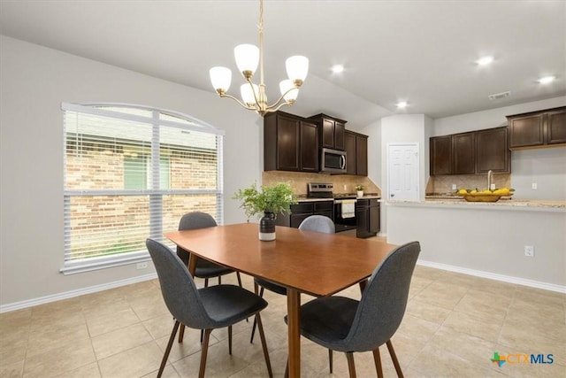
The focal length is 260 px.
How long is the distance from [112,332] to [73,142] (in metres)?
1.99

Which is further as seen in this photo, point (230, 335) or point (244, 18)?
point (244, 18)

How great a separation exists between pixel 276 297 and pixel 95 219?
2204 millimetres

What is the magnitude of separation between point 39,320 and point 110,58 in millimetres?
2607

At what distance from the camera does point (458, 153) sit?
5.36 m

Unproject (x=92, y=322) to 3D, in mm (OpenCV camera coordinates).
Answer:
(-1609, 1127, 2170)

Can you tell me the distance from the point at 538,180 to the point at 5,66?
7554 millimetres

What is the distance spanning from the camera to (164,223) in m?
3.40

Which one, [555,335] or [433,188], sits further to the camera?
[433,188]

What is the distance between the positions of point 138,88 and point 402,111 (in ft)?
16.0

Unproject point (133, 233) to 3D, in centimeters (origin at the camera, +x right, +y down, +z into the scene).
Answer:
(-183, 54, 315)

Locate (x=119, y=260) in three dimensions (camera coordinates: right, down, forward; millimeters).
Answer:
(-1891, 830, 2979)

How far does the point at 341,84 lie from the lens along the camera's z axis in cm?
393

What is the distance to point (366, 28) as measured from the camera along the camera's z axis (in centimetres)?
249

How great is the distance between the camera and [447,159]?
550cm

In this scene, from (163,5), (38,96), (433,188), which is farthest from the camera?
(433,188)

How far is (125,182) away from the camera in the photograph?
308 centimetres

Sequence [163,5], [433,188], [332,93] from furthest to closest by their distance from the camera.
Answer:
[433,188], [332,93], [163,5]

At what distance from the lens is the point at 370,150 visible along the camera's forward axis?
6176 millimetres

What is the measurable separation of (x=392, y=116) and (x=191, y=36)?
463cm

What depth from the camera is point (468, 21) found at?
2.41m

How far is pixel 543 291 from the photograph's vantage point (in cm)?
274

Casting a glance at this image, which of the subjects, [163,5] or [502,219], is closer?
[163,5]
